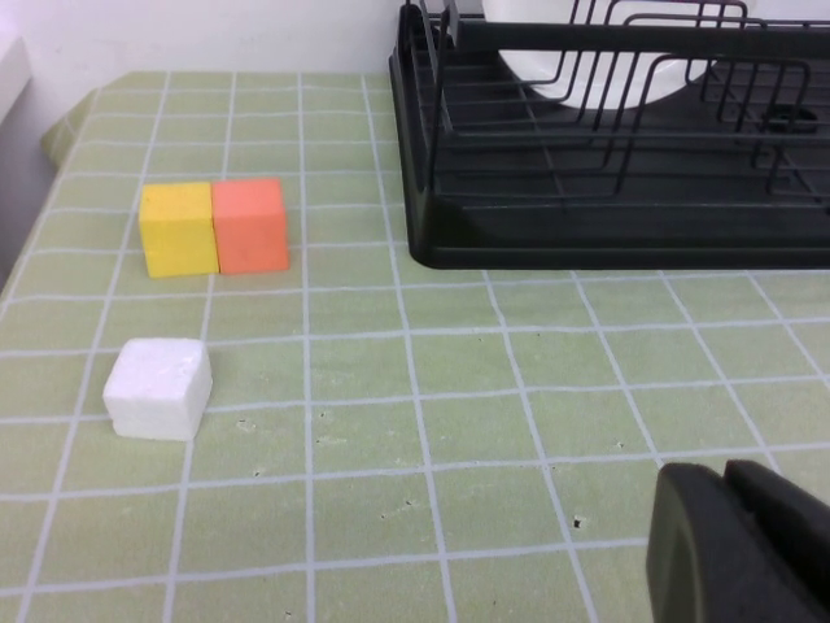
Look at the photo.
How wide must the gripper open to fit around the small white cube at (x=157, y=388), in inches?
Around 1.7 inches
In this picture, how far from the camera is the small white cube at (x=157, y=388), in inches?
Around 12.6 inches
